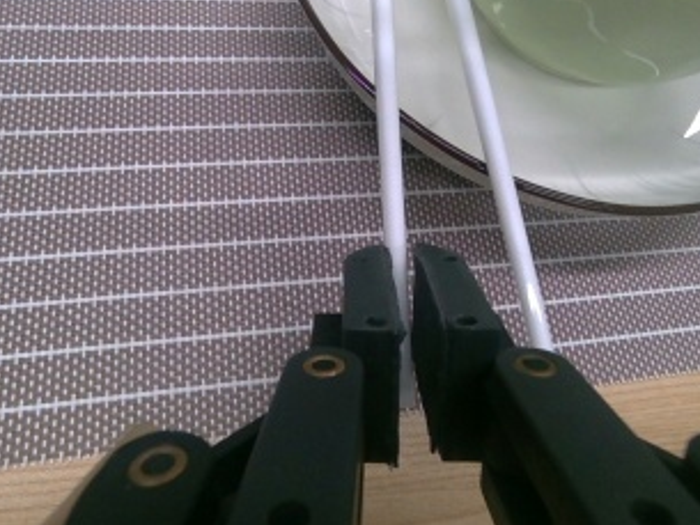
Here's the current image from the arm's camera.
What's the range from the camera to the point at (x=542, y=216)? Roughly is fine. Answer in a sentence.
It's about 0.16 m away.
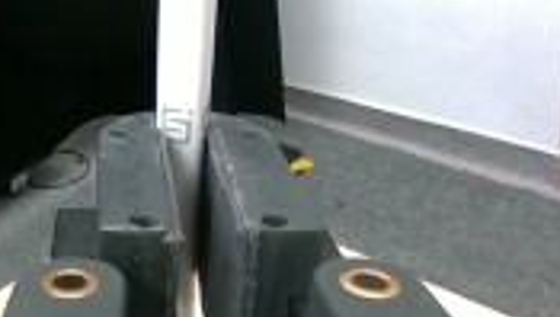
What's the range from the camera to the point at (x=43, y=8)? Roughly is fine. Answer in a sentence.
It's about 1.57 m away.
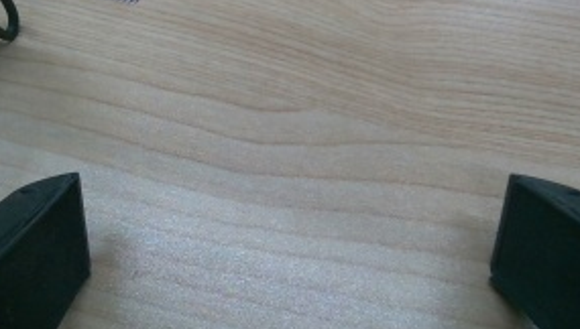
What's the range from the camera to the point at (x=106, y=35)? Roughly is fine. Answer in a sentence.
It's about 0.12 m away.
